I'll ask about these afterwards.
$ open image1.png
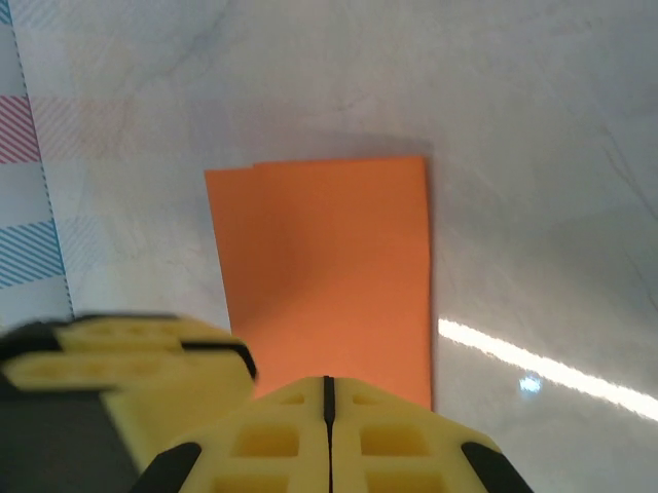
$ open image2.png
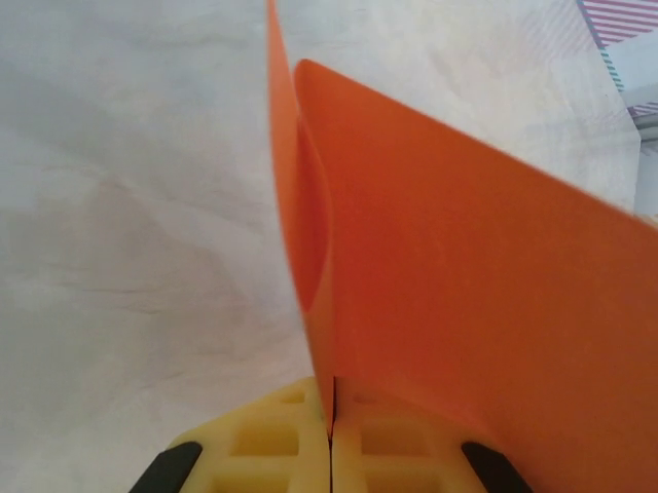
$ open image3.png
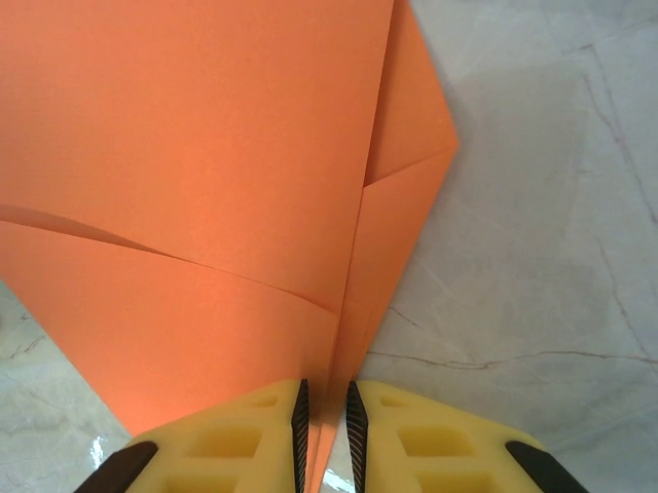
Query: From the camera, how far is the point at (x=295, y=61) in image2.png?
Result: About 6.4 inches.
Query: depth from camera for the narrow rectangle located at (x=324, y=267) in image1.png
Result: About 6.5 inches.
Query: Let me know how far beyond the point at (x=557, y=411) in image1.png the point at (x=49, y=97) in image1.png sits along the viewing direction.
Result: About 11.8 inches.
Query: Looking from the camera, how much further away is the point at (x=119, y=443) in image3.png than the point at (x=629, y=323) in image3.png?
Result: About 2.2 inches.
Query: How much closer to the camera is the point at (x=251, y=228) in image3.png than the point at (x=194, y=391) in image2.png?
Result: 2.0 inches.
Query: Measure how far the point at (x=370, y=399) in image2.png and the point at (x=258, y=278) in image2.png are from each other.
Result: About 3.3 inches.
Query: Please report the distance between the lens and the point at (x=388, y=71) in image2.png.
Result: About 7.8 inches.
